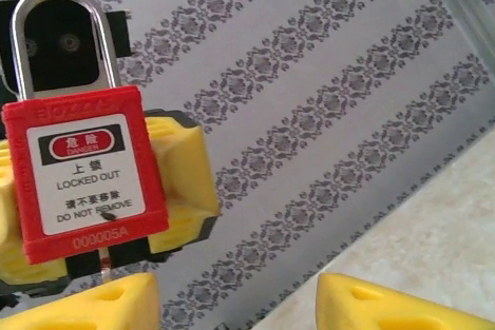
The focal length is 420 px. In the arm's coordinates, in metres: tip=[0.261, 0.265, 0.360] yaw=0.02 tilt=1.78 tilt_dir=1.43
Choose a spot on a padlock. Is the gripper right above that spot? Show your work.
Padlock: at (89, 188)
Where the gripper would land: below the picture
Error right in the picture ≈ -0.023 m
Error up in the picture ≈ 0.026 m
Picture right, in the arm's axes = (cos(yaw), sin(yaw)) = (cos(0.02), sin(0.02)) = (1.000, 0.020)
Picture up, in the arm's axes = (-sin(yaw), cos(yaw)) = (-0.020, 1.000)
Move = error right * picture right + error up * picture up = -0.023 * (1.000, 0.020) + 0.026 * (-0.020, 1.000) = (-0.024, 0.026) m
Goal = tip + move = (0.261, 0.265) + (-0.024, 0.026) = (0.237, 0.291) m
Distance to move = sqrt((-0.024)^2 + 0.026^2) = 0.035 m
Lined up (within 0.02 m)? 0.035 >= 0.02, so no
